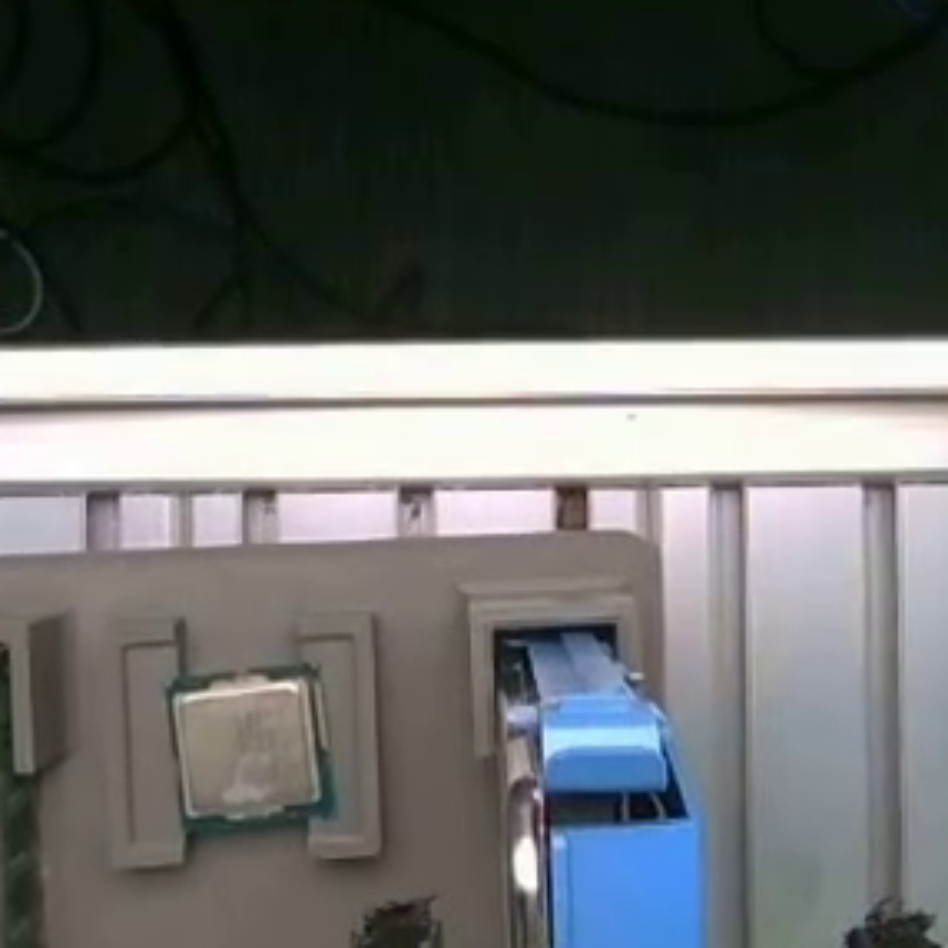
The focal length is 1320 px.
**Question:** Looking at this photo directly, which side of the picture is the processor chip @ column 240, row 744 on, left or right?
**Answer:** Left

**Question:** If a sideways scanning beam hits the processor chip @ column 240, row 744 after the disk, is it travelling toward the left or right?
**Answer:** Left

